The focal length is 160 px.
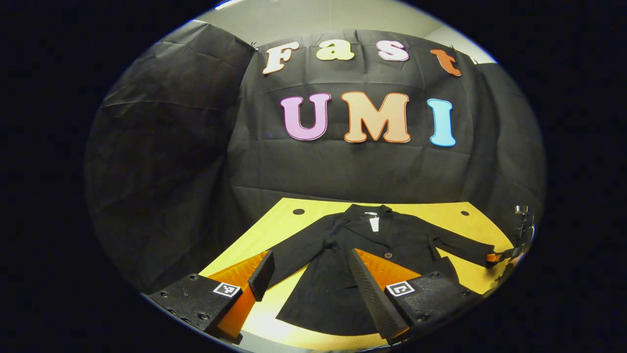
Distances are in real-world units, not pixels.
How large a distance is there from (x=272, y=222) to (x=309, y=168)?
39.4 centimetres

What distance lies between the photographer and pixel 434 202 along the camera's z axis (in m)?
0.62

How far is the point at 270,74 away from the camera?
78.4cm

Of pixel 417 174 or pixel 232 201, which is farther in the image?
pixel 232 201

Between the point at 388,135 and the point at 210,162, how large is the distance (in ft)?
3.10

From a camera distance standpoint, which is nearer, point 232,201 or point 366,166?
point 366,166

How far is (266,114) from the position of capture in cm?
85.0

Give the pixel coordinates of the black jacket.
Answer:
(337, 269)

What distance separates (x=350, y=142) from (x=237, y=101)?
796mm

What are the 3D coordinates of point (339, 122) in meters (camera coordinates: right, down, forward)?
(0.127, -0.316, 0.719)

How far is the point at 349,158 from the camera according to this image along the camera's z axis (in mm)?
745

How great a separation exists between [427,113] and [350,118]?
0.41 meters

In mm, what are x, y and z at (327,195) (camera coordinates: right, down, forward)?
(73, 103, 818)

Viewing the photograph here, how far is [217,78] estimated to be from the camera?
0.58m

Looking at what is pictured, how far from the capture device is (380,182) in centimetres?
71.8

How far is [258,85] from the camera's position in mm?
824

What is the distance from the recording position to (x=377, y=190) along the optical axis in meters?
0.73
